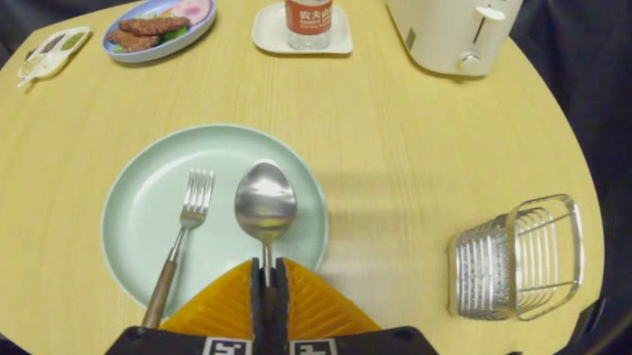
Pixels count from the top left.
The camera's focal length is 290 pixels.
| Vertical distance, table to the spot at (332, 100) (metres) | 0.000 |
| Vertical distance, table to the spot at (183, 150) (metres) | 0.017 |
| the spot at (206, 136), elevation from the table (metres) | 0.023 |
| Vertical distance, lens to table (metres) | 0.256 |
